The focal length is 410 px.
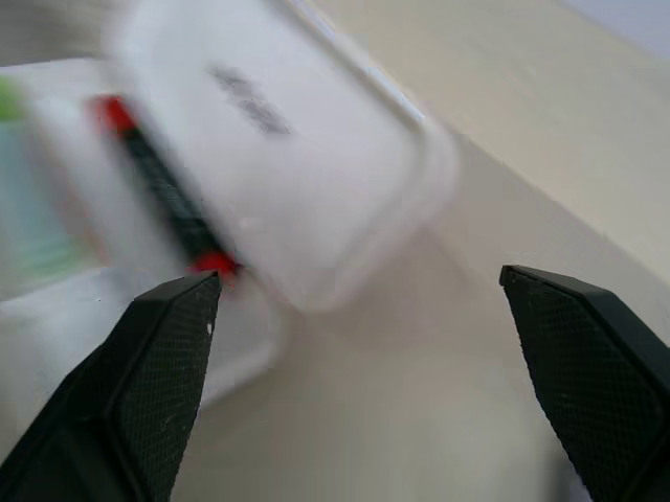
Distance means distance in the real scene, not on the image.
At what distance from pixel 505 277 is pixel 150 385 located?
82 millimetres

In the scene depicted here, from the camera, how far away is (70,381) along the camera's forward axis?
0.058 m

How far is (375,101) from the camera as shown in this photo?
0.523 ft

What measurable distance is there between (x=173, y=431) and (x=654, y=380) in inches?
2.91

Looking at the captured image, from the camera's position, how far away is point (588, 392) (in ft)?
0.224

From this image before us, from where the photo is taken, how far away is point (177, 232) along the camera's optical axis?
0.186 metres

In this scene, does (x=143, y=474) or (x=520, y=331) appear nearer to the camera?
(x=143, y=474)

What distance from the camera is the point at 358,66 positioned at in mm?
162

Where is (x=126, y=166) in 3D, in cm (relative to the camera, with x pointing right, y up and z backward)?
(-10.4, 4.3, -21.2)

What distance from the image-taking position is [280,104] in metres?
0.183

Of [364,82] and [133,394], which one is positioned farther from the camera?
[364,82]

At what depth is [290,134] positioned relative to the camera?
0.182m

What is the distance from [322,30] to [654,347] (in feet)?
0.522

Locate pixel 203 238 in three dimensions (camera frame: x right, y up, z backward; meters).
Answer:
(-0.055, 0.005, -0.181)

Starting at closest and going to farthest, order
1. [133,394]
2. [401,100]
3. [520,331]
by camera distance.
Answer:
[133,394], [520,331], [401,100]

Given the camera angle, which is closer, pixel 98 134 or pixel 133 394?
pixel 133 394

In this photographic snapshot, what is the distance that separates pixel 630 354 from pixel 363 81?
0.133 m

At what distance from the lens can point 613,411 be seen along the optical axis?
0.063 metres

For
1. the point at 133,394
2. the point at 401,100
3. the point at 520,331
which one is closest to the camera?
the point at 133,394

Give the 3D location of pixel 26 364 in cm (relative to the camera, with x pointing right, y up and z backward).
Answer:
(-11.6, -4.4, -15.7)

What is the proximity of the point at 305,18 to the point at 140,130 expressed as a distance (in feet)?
0.338

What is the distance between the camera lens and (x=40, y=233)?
0.188m
